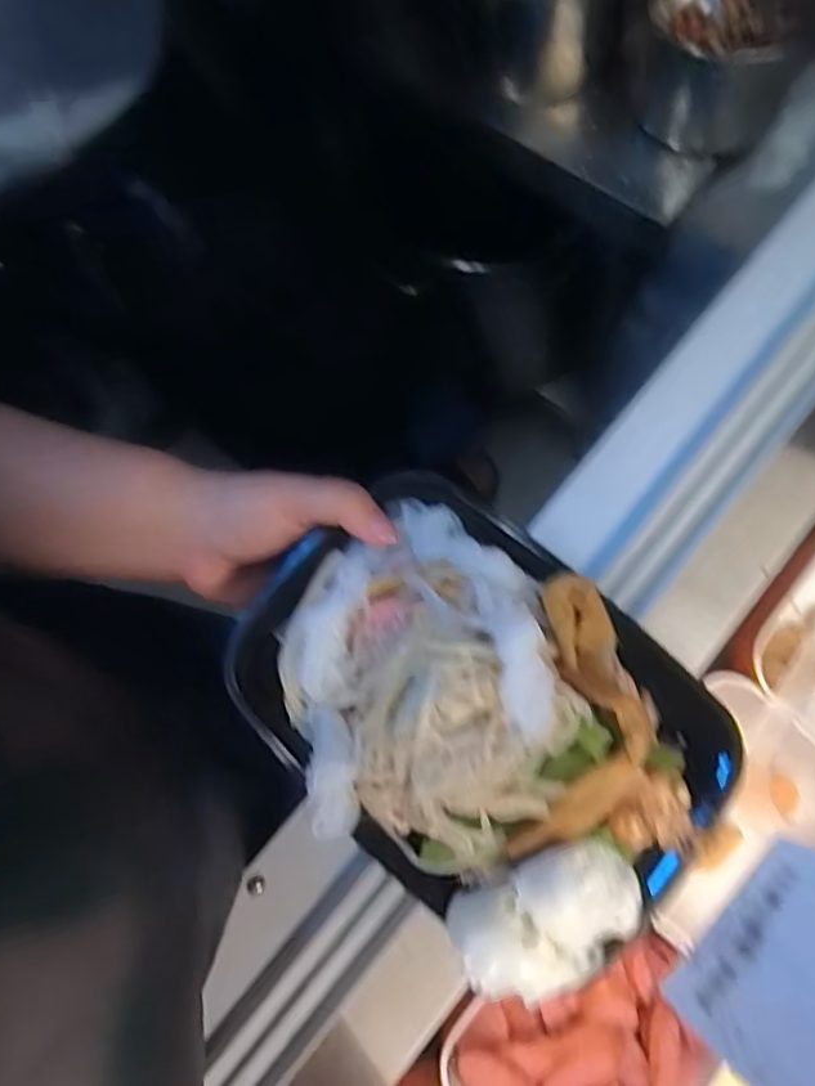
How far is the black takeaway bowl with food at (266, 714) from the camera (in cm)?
30.6
